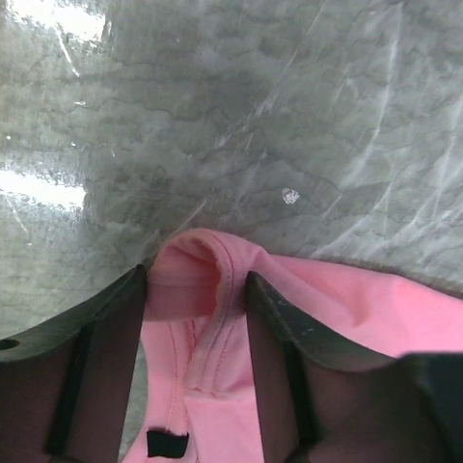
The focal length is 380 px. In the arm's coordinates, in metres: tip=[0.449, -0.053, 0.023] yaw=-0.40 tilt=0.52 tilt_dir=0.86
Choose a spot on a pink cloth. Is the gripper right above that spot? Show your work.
Pink cloth: pixel (195, 330)
Going straight down, the gripper lands at: (194, 278)
Offset right in the image ≈ -0.001 m
Offset up in the image ≈ -0.019 m
Image right, in the arm's axes = (cos(yaw), sin(yaw)) = (cos(-0.40), sin(-0.40)) = (0.921, -0.389)
Image up, in the arm's axes = (-sin(yaw), cos(yaw)) = (0.389, 0.921)
Move = offset right · image right + offset up · image up = -0.001 · (0.921, -0.389) + (-0.019) · (0.389, 0.921) = (-0.008, -0.017) m
New position = tip + move = (0.449, -0.053) + (-0.008, -0.017) = (0.441, -0.070) m
Length of the move = √((-0.008)² + (-0.017)²) = 0.019 m
Lined up (within 0.02 m)? 0.019 < 0.02, so yes
